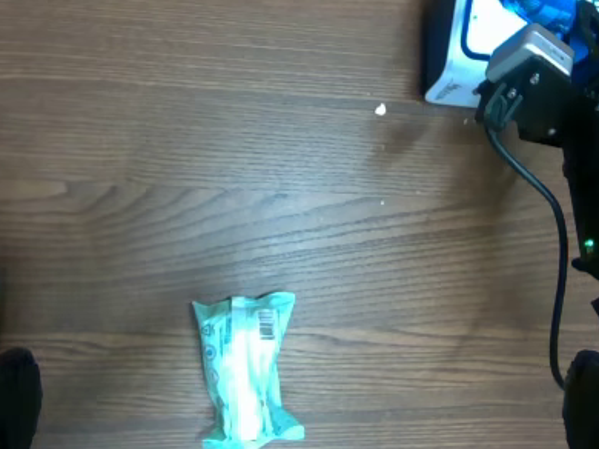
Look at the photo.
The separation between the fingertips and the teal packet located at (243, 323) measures 31.7 cm.
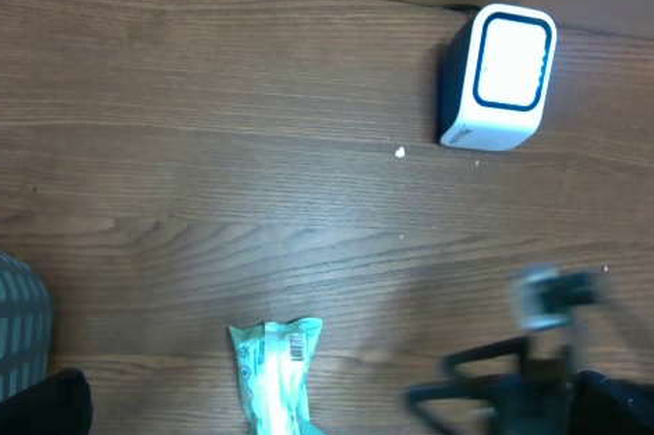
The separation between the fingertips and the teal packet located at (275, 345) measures 31.6 cm.
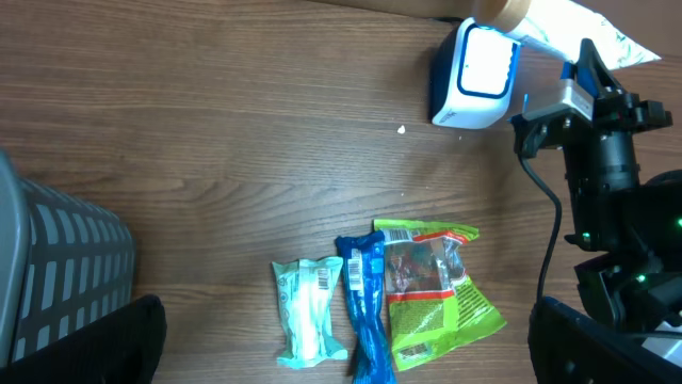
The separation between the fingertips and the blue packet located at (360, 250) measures 33.1 cm.
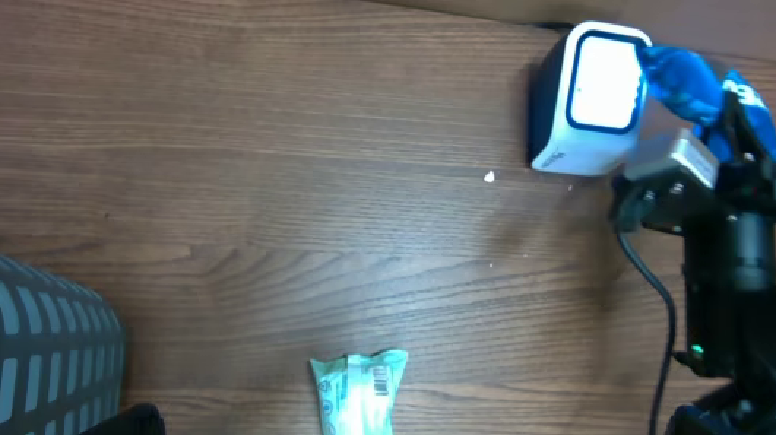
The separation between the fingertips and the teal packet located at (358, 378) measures 31.7 cm.
